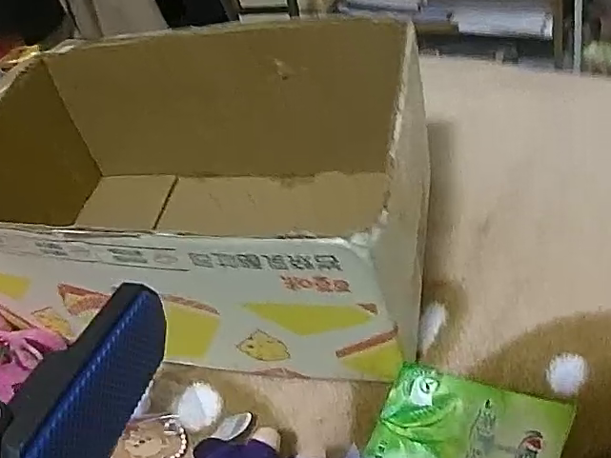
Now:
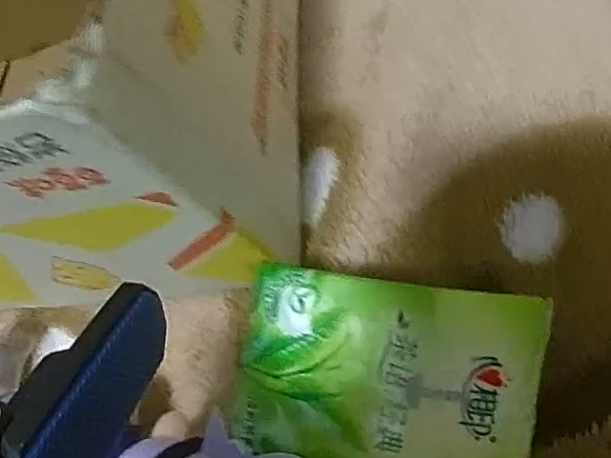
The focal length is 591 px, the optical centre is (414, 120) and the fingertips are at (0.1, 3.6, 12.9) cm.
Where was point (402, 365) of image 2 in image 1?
[484, 429]
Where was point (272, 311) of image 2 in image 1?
[407, 389]
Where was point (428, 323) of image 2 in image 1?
[503, 408]
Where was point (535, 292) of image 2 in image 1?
[566, 402]
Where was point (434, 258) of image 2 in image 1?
[502, 380]
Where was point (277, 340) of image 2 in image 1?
[408, 406]
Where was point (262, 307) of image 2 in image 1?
[401, 386]
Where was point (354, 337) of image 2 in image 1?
[457, 410]
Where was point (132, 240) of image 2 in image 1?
[325, 331]
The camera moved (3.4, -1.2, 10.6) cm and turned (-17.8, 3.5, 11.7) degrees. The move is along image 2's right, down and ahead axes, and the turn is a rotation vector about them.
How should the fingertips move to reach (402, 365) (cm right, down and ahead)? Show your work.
Same point in image 1: (484, 429)
Lens distortion: too large to triangulate
Depth ~ 13.1 cm
Right of the camera ~ -0.3 cm
Down from the camera ~ 5.8 cm
Offset = (right, down, depth) - fingertips = (-0.3, 5.8, 13.1) - (0.1, 3.6, 12.9) = (-0.4, 2.2, 0.2) cm
Is that point where the fingertips would close? no
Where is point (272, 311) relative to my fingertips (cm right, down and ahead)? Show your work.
Same point in image 1: (407, 389)
Lens distortion: too large to triangulate
Depth ~ 14.1 cm
Right of the camera ~ -3.6 cm
Down from the camera ~ 4.9 cm
Offset = (right, down, depth) - fingertips = (-3.6, 4.9, 14.1) - (0.1, 3.6, 12.9) = (-3.7, 1.3, 1.2) cm
Is that point where the fingertips would close? maybe
